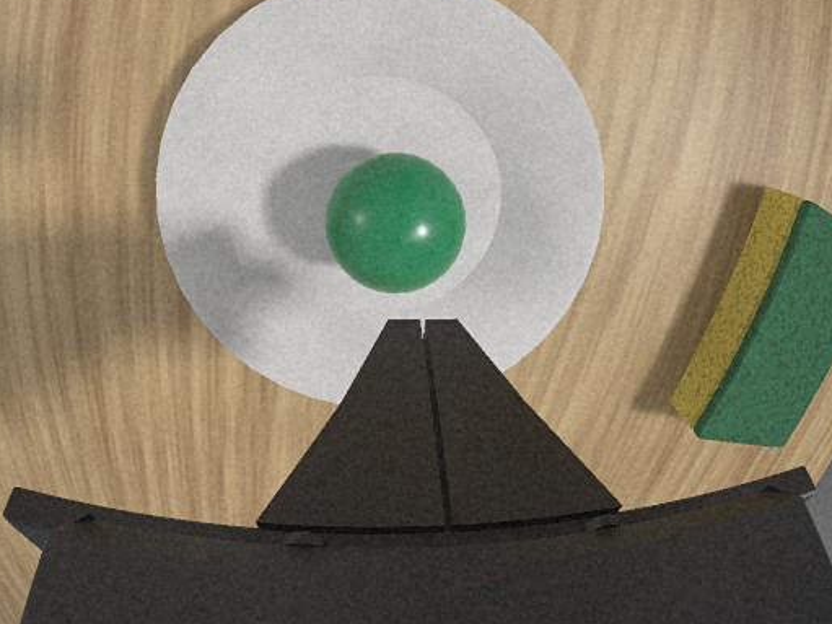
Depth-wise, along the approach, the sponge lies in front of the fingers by 0.040 m.
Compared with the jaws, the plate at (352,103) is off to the left.
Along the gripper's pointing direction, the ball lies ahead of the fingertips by 0.040 m.
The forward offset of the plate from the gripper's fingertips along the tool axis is 0.090 m.
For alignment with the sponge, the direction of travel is right.
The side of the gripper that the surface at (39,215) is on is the left.
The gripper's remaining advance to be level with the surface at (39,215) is 0.085 m.
